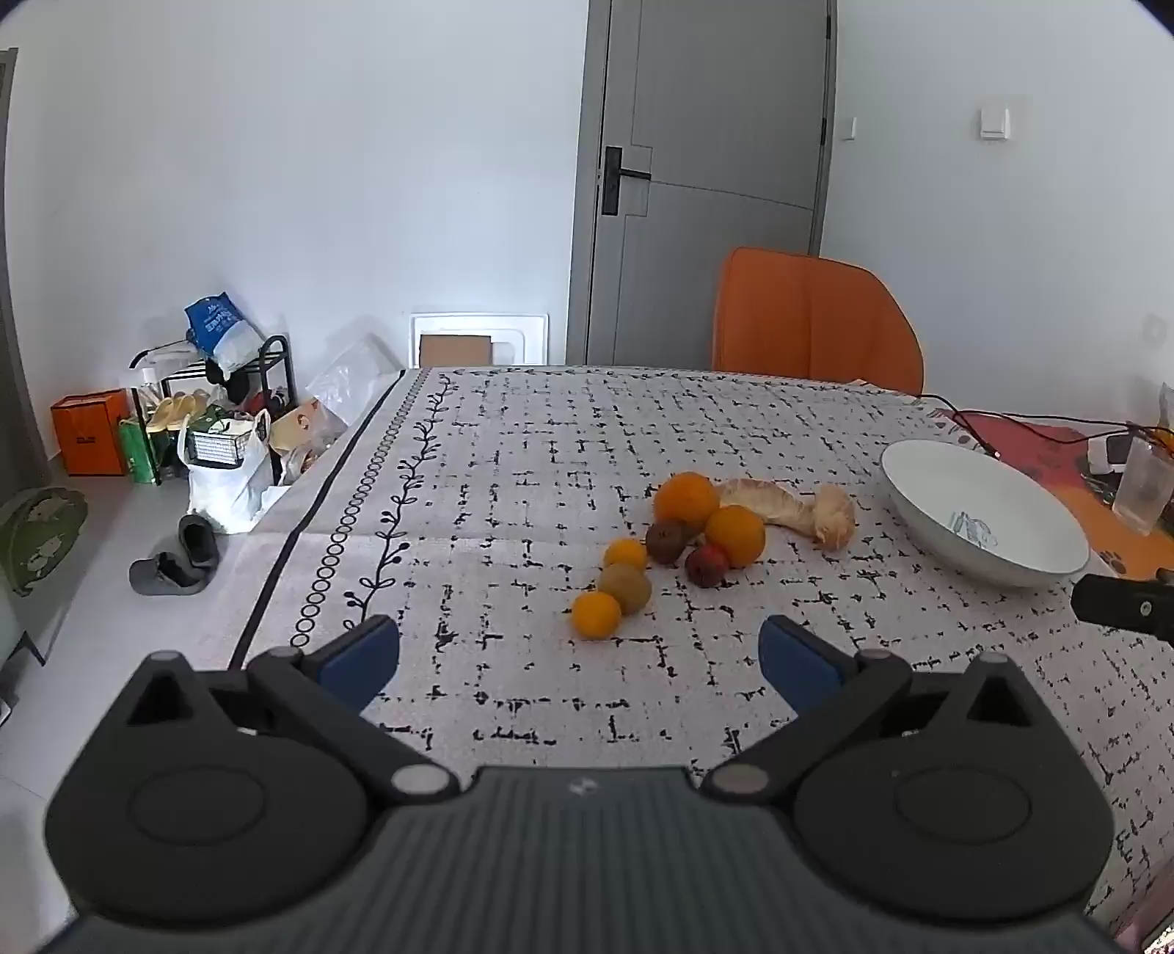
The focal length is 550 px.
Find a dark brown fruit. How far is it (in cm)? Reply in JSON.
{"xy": [666, 538], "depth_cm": 32.0}
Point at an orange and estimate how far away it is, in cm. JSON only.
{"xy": [735, 528], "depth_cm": 31.2}
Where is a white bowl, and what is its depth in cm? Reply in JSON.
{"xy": [963, 505], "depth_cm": 40.0}
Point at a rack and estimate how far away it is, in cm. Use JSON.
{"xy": [275, 349], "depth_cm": 165.4}
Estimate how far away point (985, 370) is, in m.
1.002
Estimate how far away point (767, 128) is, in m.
1.483
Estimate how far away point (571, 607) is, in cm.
28.7
